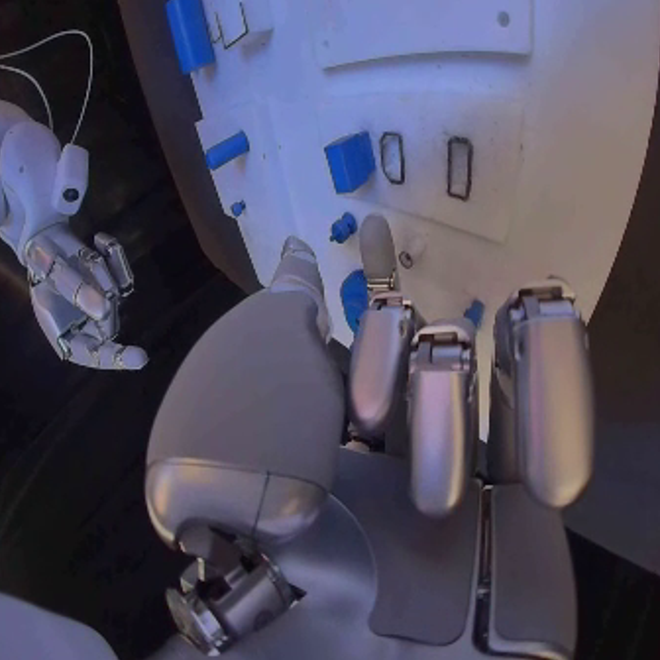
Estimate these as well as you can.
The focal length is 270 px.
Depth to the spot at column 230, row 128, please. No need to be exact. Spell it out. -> Twenty-one centimetres
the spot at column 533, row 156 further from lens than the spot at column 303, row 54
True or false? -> False
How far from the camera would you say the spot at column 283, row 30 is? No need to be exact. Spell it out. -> Twelve centimetres
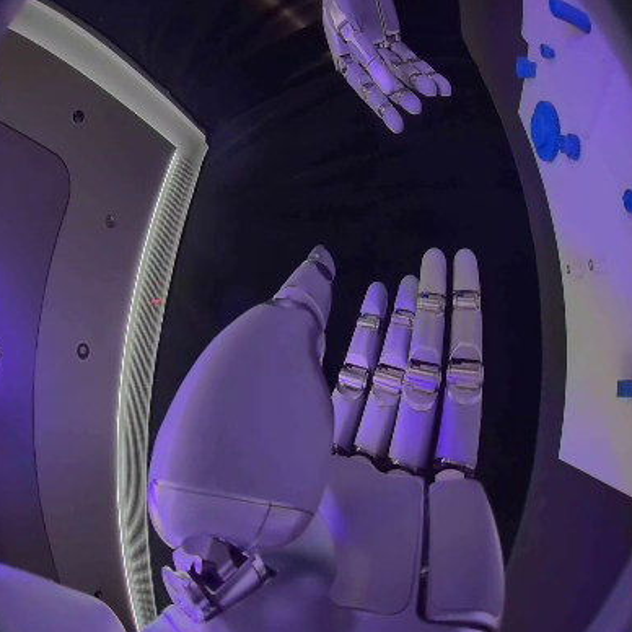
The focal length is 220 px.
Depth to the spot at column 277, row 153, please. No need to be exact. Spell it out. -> Ninety-one centimetres
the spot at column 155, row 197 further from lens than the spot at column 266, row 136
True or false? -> True
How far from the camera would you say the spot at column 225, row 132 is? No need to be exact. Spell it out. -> One hundred twenty-four centimetres
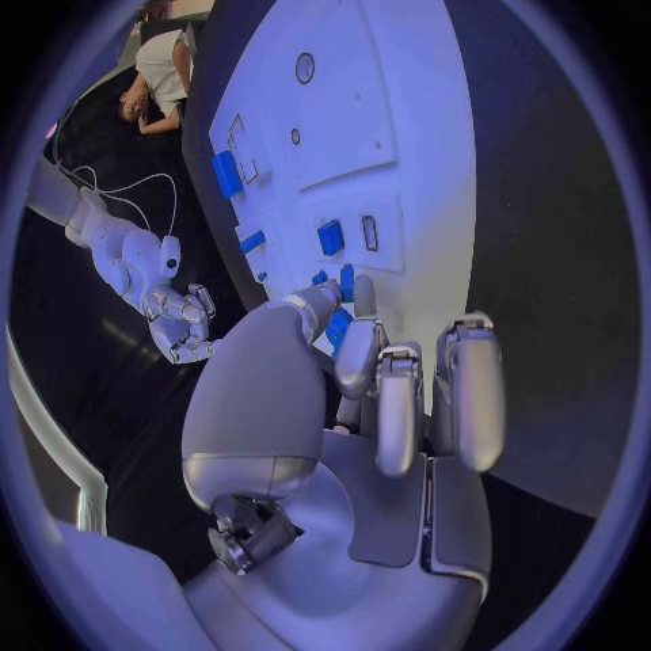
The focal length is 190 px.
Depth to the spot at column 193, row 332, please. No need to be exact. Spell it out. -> Twenty-four centimetres
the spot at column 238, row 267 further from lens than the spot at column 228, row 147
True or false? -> True
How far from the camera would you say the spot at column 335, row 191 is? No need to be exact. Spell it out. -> Fifteen centimetres
